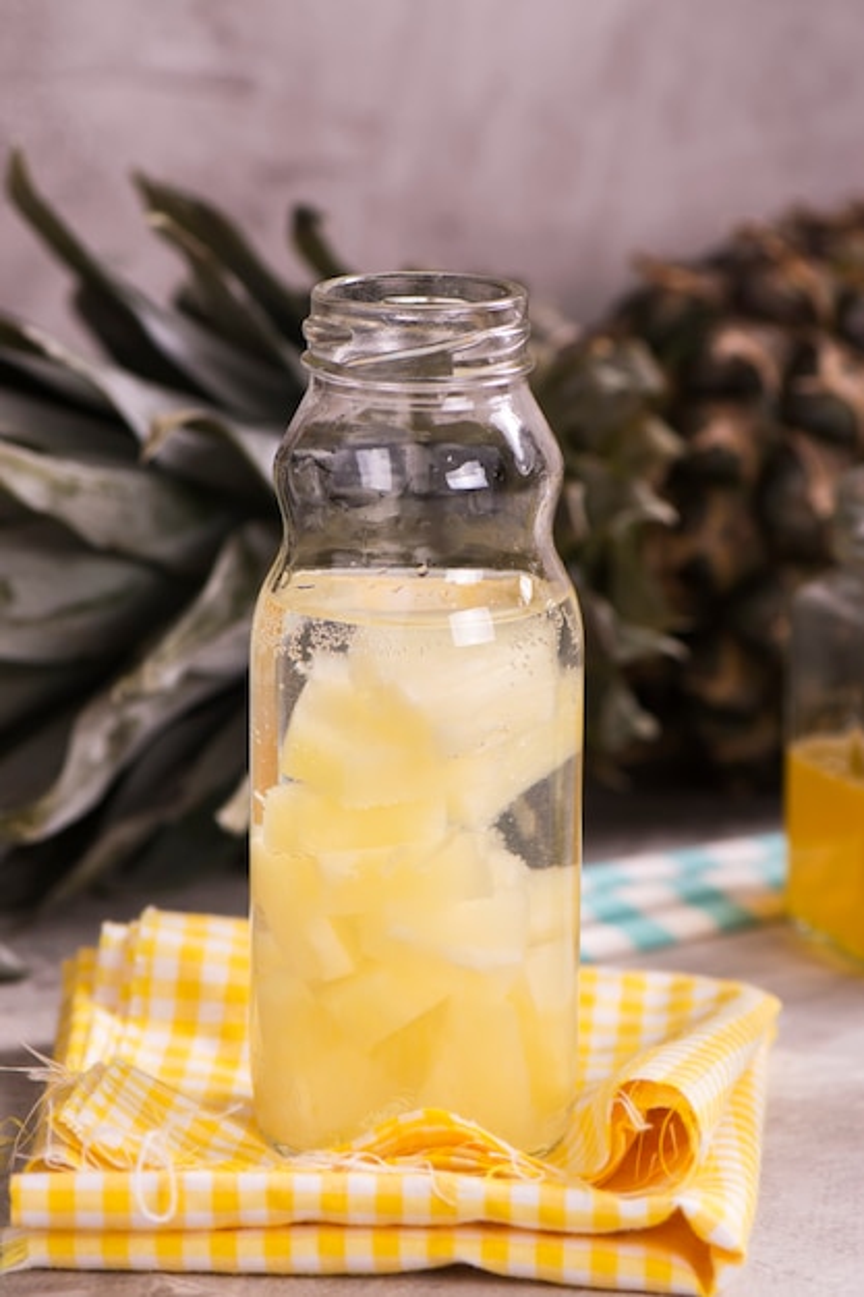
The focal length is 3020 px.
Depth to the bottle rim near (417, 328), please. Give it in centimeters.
57.2 cm.
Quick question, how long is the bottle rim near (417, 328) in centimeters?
4.3 cm.
